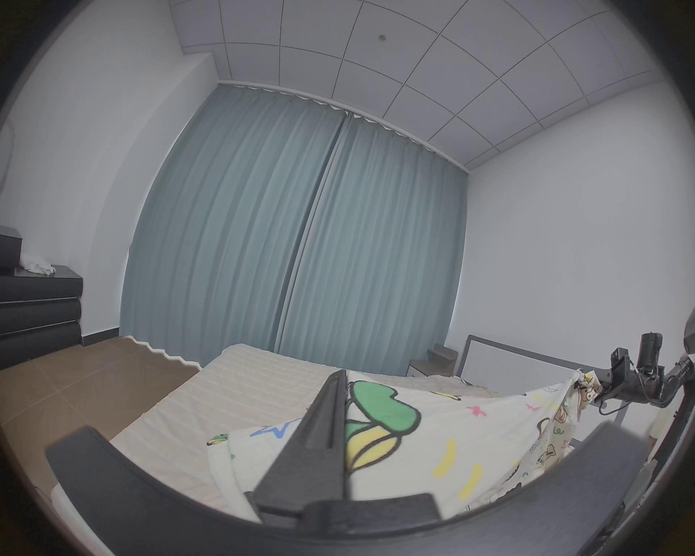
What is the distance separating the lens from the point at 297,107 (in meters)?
1.522

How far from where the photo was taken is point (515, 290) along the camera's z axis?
124.3cm

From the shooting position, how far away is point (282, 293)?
1490 millimetres

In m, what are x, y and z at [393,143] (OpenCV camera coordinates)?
(0.523, -1.511, 1.796)

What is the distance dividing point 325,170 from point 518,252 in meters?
1.889

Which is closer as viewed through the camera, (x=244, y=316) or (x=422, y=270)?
(x=244, y=316)

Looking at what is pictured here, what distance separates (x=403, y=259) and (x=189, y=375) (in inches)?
85.97

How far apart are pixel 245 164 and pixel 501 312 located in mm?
2625

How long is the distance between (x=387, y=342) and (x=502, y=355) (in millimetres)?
1025

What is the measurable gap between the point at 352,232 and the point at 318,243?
317 millimetres

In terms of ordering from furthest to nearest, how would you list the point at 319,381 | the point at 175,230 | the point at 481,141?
1. the point at 481,141
2. the point at 175,230
3. the point at 319,381

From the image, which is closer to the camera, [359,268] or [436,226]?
[359,268]

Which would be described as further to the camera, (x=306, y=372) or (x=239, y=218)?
(x=239, y=218)

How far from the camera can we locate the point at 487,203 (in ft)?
5.639

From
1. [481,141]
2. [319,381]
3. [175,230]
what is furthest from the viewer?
[481,141]

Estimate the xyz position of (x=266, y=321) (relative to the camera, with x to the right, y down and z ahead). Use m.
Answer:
(-0.662, 0.361, 1.454)

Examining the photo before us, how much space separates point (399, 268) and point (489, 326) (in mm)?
1006

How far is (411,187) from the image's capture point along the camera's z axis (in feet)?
5.978

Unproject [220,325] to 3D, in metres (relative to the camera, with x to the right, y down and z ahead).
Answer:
(-1.066, 0.407, 1.380)

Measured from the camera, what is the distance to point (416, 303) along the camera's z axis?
180.5cm

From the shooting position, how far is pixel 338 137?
1640mm

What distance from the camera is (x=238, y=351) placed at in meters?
1.120

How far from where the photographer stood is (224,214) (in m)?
1.385
